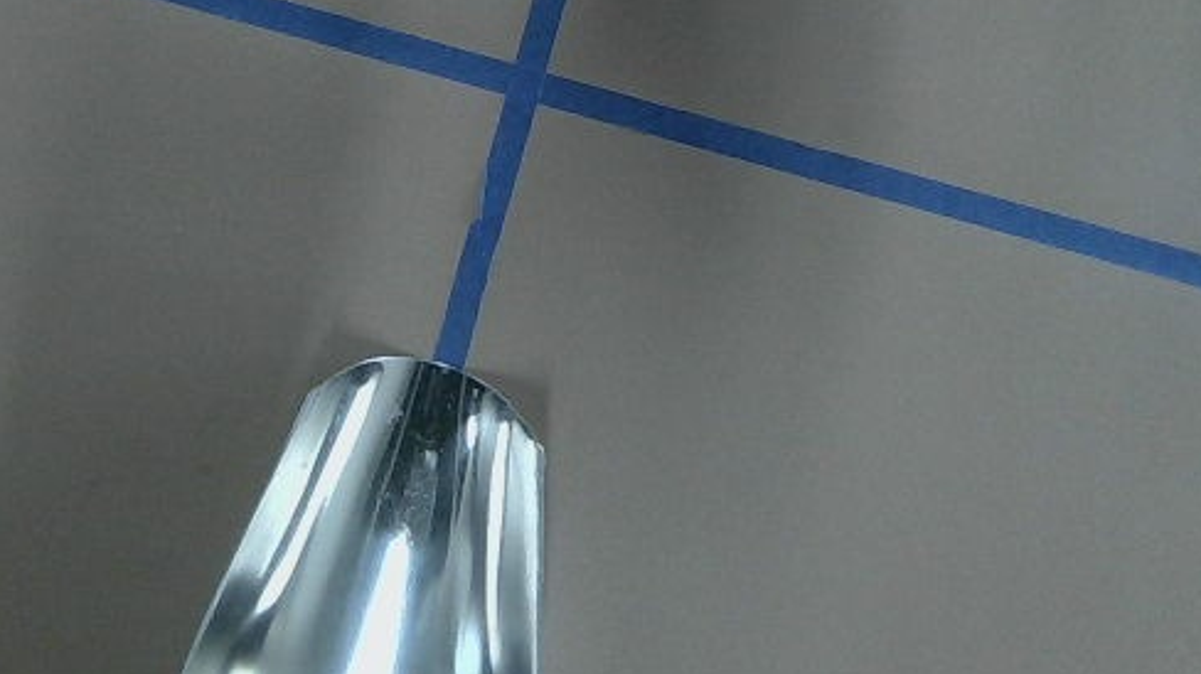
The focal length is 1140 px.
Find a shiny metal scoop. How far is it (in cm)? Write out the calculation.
Pixel: (370, 626)
Edge pixels: (231, 561), (539, 569)
Apparent span = √((539 - 231)² + (569 - 561)²) = 308 px
Physical span ≈ 8.6 cm
Depth = focal length · physical span / apparent span = 1140 · 8.6 / 308 = 31.8 cm
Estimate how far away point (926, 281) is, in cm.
34.6
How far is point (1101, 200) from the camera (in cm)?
34.9
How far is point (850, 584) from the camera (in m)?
0.34
